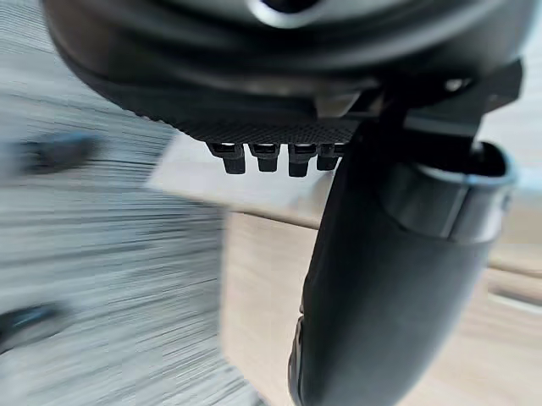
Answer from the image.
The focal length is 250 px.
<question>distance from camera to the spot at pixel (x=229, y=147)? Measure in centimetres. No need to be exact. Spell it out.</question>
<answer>eleven centimetres</answer>
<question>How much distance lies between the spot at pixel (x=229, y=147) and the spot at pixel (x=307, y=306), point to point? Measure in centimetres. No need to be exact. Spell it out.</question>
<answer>eight centimetres</answer>
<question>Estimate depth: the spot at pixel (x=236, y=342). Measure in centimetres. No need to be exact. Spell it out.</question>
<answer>seventy-four centimetres</answer>
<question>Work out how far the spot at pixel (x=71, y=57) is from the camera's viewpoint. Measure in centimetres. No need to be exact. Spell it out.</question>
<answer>five centimetres</answer>
